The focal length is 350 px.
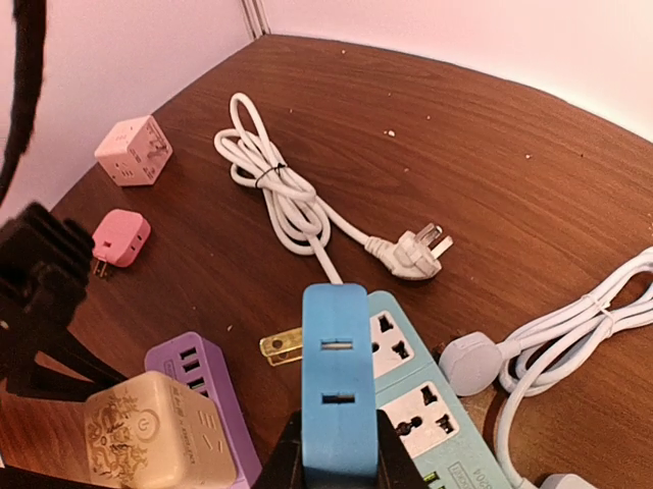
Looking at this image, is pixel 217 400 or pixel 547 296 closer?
pixel 217 400

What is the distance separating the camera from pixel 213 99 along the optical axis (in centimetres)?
44.3

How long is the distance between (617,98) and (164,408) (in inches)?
20.28

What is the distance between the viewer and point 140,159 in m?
0.330

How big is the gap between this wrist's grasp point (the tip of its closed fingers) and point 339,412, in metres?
0.031

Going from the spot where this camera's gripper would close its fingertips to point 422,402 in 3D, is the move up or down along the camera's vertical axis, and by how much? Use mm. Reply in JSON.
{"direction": "down", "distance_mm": 31}

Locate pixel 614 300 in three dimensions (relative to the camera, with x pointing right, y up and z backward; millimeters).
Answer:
(216, -44, -200)

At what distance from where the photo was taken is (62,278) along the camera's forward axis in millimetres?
63

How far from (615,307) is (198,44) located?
0.693m

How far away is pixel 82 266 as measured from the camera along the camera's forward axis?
73 mm

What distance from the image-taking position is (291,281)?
0.847ft

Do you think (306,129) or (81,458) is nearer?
(81,458)

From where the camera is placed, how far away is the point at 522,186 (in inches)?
10.71

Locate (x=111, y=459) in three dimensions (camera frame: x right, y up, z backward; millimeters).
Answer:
(-99, -98, -113)

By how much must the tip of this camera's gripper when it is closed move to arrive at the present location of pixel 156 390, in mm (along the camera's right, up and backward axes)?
(-80, -12, -39)

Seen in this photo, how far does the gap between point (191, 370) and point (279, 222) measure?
0.135m

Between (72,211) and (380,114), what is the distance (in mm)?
406

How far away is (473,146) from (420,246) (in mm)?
151

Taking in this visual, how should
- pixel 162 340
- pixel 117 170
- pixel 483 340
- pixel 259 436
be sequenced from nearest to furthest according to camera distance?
pixel 483 340
pixel 259 436
pixel 162 340
pixel 117 170

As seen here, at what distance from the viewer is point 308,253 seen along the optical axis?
26.3cm

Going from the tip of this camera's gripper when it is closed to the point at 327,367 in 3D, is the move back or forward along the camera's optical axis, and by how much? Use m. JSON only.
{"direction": "back", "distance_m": 0.020}

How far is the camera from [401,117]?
1.139ft

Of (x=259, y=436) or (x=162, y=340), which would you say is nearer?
(x=259, y=436)

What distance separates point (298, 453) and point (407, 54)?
0.492 metres

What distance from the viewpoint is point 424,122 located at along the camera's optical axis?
0.337m

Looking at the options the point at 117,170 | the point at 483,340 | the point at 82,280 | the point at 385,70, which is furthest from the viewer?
the point at 385,70

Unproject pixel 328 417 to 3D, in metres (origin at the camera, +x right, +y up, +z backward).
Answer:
(-0.001, -0.037, -0.066)
